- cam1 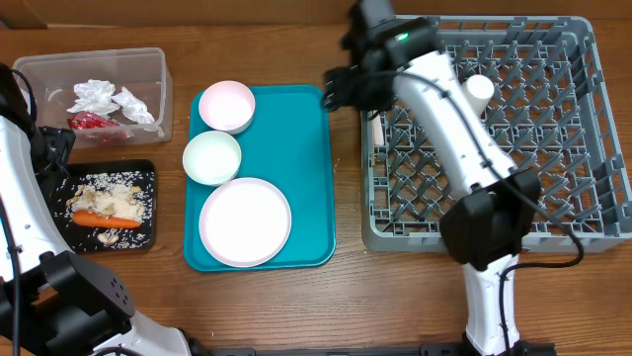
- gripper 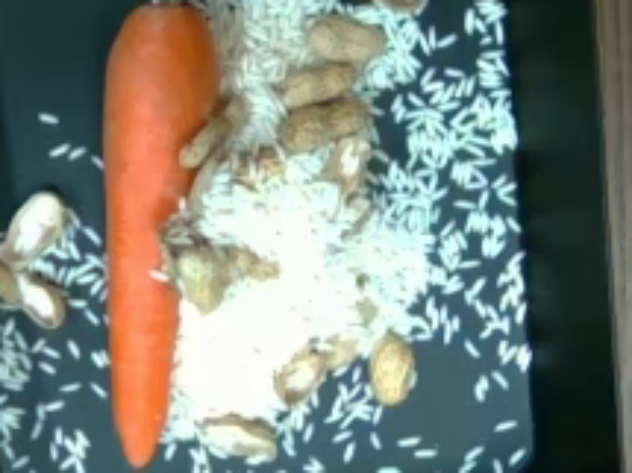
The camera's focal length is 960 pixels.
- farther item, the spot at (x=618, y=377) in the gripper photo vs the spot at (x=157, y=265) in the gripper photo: the spot at (x=618, y=377) in the gripper photo
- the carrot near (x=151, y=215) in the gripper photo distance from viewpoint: 0.26 meters
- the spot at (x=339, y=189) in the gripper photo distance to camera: 0.27 meters
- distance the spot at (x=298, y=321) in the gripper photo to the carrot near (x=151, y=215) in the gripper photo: 0.06 meters
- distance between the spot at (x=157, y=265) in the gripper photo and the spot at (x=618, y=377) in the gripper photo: 0.15 meters
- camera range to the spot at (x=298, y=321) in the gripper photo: 0.28 meters
